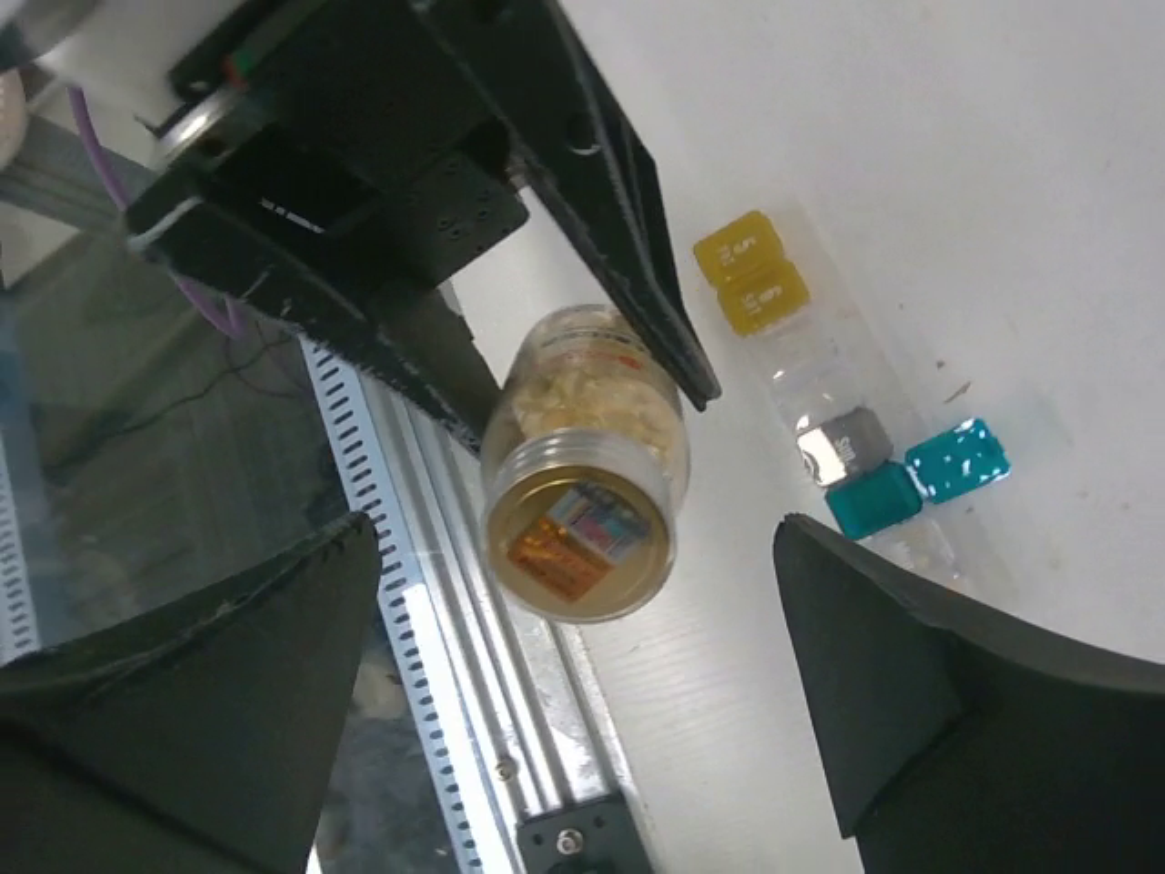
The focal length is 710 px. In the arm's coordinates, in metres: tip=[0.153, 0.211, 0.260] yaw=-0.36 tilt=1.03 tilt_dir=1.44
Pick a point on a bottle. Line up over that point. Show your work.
Bottle: pixel (585, 450)
Spot straight below the gripper: (578, 525)
Error right in the image ≈ 0.007 m
Error up in the image ≈ 0.015 m
Image right, in the arm's axes = (cos(yaw), sin(yaw)) = (cos(-0.36), sin(-0.36)) = (0.936, -0.352)
Image up, in the arm's axes = (-sin(yaw), cos(yaw)) = (0.352, 0.936)
Move = error right × image right + error up × image up = 0.007 × (0.936, -0.352) + 0.015 × (0.352, 0.936) = (0.012, 0.012) m
Target = tip + move = (0.153, 0.211) + (0.012, 0.012) = (0.165, 0.223) m
Length of the move = √(0.012² + 0.012²) = 0.017 m
Lined up before the move (within 0.02 m)? 0.017 < 0.02, so yes
